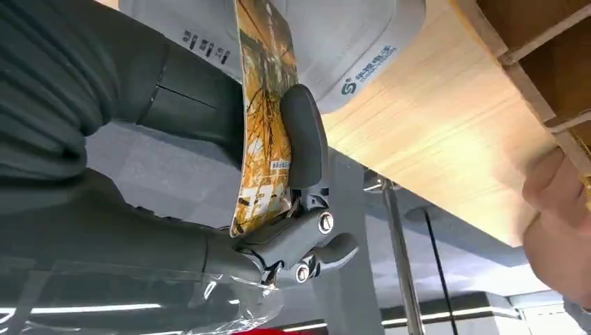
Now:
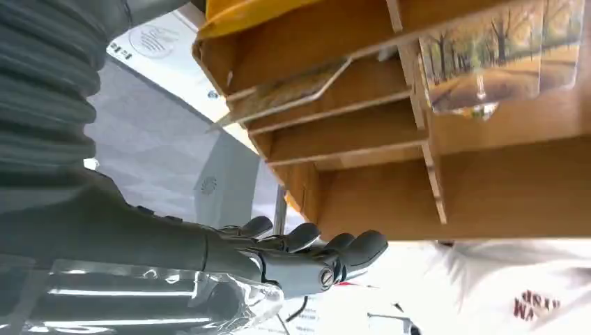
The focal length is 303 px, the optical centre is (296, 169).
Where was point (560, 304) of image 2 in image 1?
out of view
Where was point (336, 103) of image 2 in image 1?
out of view
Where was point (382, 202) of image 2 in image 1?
out of view
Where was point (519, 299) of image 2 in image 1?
out of view
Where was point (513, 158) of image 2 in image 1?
out of view
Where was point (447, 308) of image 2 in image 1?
out of view
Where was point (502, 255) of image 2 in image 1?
out of view
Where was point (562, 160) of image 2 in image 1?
out of view
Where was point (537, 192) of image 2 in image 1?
out of view
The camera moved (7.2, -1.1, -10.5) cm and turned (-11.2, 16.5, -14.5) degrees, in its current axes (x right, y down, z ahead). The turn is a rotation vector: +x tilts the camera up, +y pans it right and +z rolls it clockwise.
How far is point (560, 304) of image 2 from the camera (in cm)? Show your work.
In image 1: out of view, so can't triangulate
Depth by eye ≈ 64.7 cm
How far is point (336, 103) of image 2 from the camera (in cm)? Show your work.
In image 1: out of view, so can't triangulate
Depth by eye ≈ 16.4 cm
